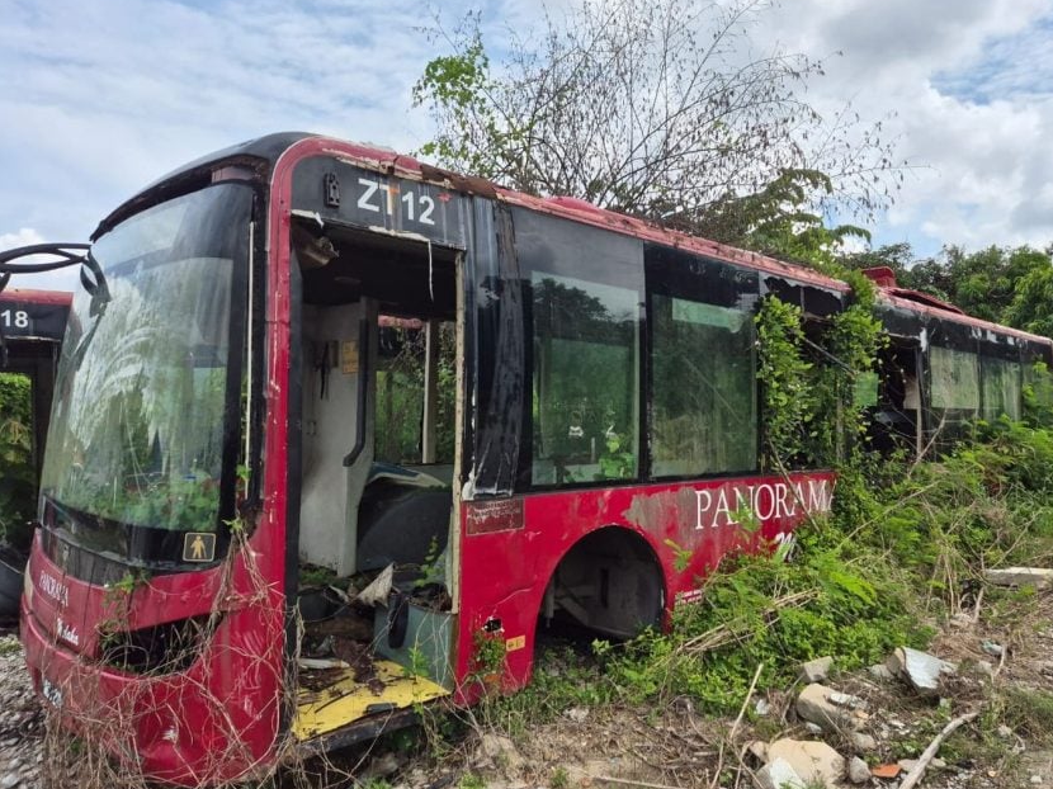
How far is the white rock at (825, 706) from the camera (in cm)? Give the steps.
Edge pixels: (796, 697), (862, 721)
Real size ≈ 34.8 cm
Size in the image = √((862 − 796)² + (721 − 697)²) = 70 px
Focal length ≈ 750 px
Depth = focal length × real size / size in the image = 750 × 34.8 / 70 = 372.9 cm
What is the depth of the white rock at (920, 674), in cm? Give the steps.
Edge pixels: (892, 654), (942, 685)
Real size ≈ 32.2 cm
Size in the image = √((942 − 892)² + (685 − 654)²) = 59 px
Depth = focal length × real size / size in the image = 750 × 32.2 / 59 = 409.3 cm
